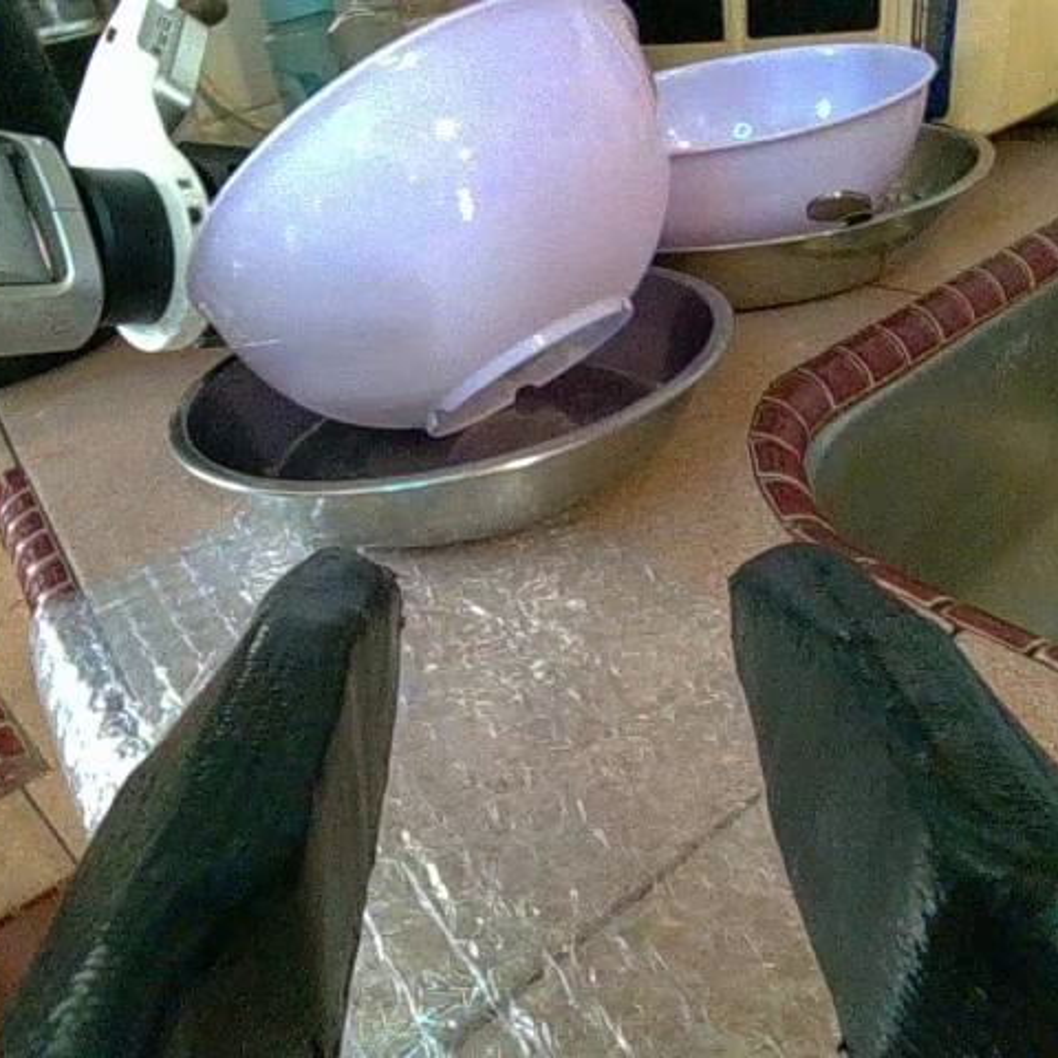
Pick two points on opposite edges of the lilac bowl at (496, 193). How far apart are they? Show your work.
Real size ≈ 12.3 cm
Opposite edges: (241, 358), (653, 93)
Apparent size = √((653 - 241)² + (358 - 93)²) = 490 px
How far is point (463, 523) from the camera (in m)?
0.21
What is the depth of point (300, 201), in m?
0.20
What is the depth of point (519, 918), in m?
0.14
